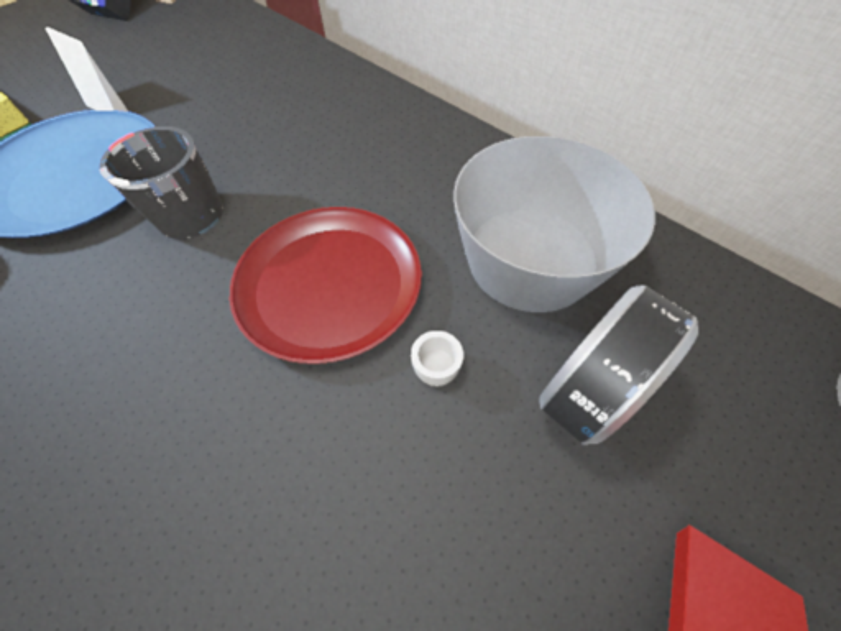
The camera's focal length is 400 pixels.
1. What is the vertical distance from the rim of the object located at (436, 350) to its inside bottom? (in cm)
1.6
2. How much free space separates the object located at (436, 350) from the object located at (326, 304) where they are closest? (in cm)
1.8
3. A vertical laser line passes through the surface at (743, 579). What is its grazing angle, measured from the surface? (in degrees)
67
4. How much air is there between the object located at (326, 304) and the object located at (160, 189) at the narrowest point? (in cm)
5.0
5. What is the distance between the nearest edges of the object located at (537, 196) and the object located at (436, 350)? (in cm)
4.5
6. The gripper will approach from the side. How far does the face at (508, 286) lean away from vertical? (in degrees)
14
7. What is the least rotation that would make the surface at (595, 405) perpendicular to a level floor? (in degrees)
30
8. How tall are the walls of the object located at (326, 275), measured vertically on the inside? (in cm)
0.9
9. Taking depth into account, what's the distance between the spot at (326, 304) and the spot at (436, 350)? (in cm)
8.5
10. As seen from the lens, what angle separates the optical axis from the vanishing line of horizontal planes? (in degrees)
59
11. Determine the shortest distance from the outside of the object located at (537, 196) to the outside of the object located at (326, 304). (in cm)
3.3
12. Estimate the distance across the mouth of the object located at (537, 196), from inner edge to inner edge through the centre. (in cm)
12.1
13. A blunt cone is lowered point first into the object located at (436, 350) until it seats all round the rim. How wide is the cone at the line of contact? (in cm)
2.4
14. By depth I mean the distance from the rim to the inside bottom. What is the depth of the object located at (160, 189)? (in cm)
5.2
